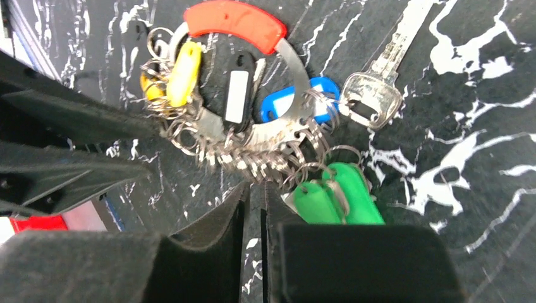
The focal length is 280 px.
**Question:** Making a two-panel strip of the blue tag at (278, 100) and the yellow tag at (181, 83) arranged as they are in the photo, which panel goes on the left, the blue tag at (278, 100) or the yellow tag at (181, 83)?
Options: the blue tag | the yellow tag
**Answer:** the yellow tag

**Question:** In a swap of the yellow tag at (181, 83) and the blue tag at (278, 100), is the blue tag at (278, 100)'s trip across the image toward the right or left?
Options: right | left
**Answer:** left

